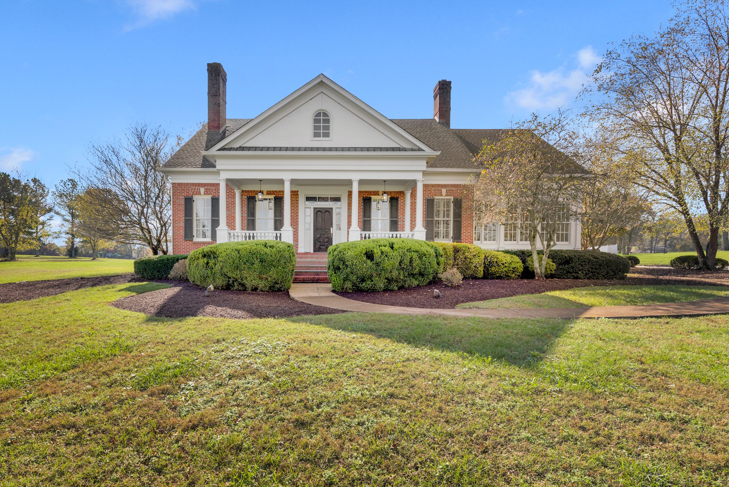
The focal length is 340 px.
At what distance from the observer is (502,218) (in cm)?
1316

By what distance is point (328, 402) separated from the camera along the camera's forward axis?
121 inches

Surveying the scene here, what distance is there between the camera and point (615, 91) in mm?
14930

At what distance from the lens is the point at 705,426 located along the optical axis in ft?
9.20

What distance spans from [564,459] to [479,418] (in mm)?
634

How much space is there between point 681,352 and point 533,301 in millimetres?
3513

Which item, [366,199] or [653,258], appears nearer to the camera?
[366,199]

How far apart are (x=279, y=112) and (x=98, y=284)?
8954 mm

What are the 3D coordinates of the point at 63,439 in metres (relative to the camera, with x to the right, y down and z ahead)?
(-2.38, 1.55, 2.68)

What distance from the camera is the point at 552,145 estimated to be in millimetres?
11219

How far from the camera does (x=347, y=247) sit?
933cm

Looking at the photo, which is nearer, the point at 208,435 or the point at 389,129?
the point at 208,435

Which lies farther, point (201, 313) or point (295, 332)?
point (201, 313)

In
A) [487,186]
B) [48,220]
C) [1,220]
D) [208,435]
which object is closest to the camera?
[208,435]

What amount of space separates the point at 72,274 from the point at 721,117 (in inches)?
1071

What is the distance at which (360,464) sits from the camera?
2.42 m

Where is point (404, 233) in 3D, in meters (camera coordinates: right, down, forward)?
(1.64, -0.41, 13.76)

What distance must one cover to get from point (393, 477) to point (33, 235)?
41.5 metres

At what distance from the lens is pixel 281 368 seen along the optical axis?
3.65m

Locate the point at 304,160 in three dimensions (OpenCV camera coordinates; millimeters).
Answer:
(-2380, -3303, 13531)

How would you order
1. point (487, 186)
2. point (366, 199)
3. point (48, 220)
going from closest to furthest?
point (487, 186)
point (366, 199)
point (48, 220)

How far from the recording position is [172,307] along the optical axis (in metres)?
6.78

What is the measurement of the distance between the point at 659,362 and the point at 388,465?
3527 mm
